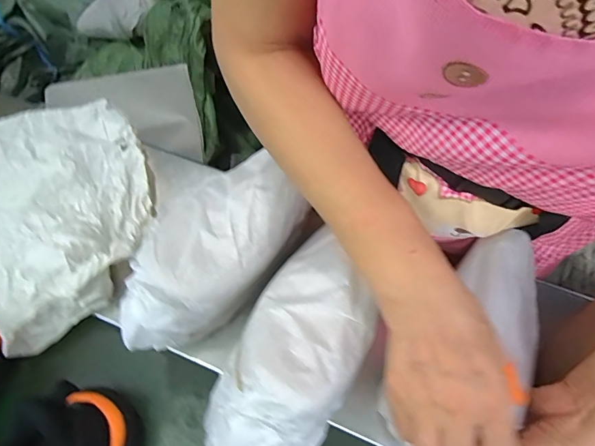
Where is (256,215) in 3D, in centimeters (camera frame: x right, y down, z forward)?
(-3.8, -0.7, 37.0)

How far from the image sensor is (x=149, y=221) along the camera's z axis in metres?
0.52

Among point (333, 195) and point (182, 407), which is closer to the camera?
point (333, 195)

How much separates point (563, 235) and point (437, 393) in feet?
0.72

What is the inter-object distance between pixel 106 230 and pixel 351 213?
1.202ft

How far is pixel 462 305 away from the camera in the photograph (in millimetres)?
254

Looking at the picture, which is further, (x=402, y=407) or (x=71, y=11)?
(x=71, y=11)

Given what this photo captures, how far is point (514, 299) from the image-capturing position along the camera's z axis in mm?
357

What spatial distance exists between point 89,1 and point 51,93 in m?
0.33

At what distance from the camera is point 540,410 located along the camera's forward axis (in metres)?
0.31

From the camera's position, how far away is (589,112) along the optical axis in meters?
0.16

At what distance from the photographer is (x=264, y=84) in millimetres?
261

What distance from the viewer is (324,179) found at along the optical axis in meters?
0.26

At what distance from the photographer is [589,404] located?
29.1 centimetres

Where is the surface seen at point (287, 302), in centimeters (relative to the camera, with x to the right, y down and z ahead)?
(-0.8, 6.5, 32.8)

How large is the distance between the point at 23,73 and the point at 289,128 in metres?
1.27

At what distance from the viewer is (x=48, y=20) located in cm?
112.9

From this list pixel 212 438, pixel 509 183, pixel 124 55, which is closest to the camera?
pixel 509 183

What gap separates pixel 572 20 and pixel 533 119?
5.2cm

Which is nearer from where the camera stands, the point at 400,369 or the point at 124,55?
the point at 400,369

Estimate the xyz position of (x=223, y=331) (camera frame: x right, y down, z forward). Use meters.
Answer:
(-0.084, 0.124, 0.455)

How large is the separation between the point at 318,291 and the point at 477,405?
0.451 ft

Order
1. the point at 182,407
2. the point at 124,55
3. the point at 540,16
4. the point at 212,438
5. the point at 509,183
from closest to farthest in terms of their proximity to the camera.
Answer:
the point at 540,16
the point at 509,183
the point at 212,438
the point at 182,407
the point at 124,55
